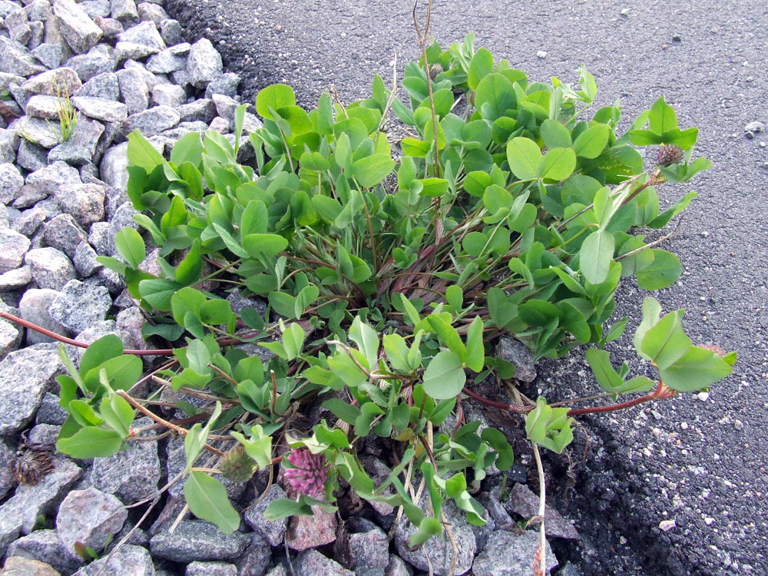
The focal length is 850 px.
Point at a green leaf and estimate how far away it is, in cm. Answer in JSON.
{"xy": [695, 370], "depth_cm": 43.7}
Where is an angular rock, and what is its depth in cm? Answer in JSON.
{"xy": [197, 543], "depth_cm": 50.5}
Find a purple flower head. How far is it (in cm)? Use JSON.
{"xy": [306, 471], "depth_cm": 50.1}
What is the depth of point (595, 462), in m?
0.559
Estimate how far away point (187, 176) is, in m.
0.592
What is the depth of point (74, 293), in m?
0.620
